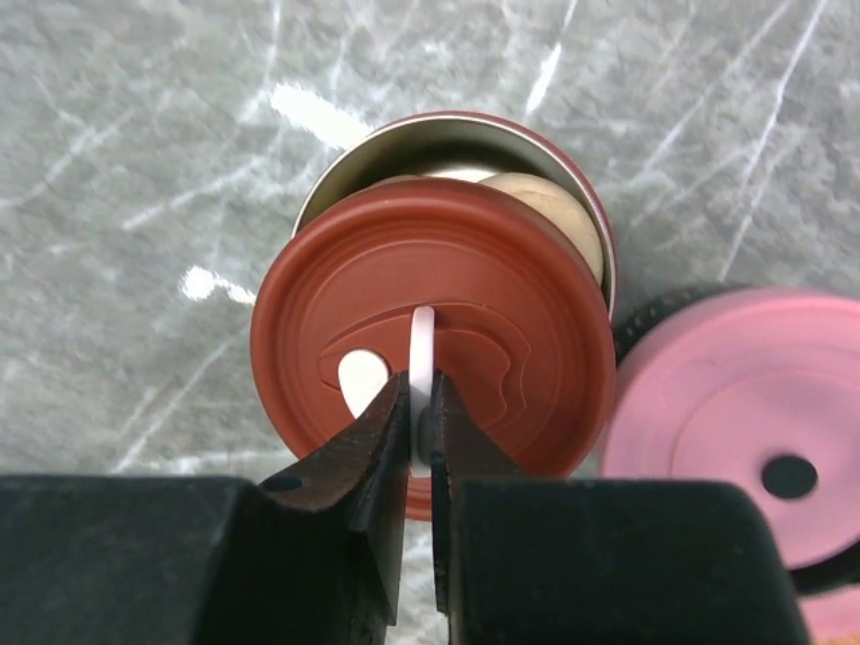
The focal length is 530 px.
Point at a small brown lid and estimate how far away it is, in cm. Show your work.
Location: (458, 247)
Opposite edges: (254, 310), (610, 334)
Size in the image = sqrt((610 - 254)**2 + (334 - 310)**2) = 357 px
Actual size ~ 10.6 cm
Depth = focal length * actual size / size in the image = 530 * 10.6 / 357 = 15.7 cm
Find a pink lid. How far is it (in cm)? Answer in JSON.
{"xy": [739, 393], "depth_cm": 17.2}
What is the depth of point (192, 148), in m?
0.26
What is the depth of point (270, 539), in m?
0.04
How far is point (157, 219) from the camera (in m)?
0.26
